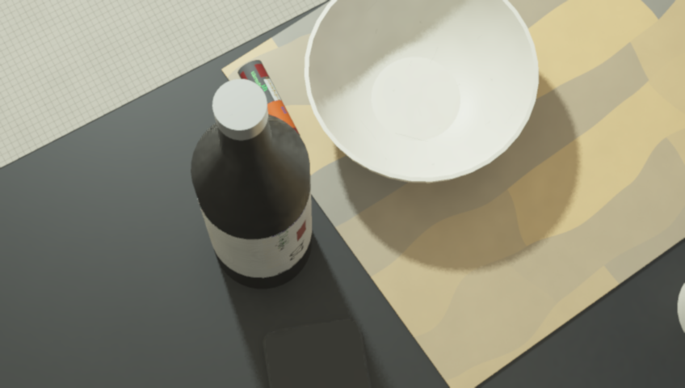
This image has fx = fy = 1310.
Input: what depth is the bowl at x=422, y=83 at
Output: 104.0 centimeters
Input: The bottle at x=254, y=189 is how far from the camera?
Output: 79.3 centimeters
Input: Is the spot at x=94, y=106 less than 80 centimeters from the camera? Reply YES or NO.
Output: NO
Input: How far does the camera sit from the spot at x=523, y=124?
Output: 96.7 centimeters
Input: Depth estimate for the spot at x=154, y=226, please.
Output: 101.0 centimeters
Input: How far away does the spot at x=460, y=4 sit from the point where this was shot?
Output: 102.6 centimeters
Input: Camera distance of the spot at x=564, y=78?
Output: 104.8 centimeters
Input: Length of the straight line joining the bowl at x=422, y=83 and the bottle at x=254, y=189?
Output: 28.7 centimeters
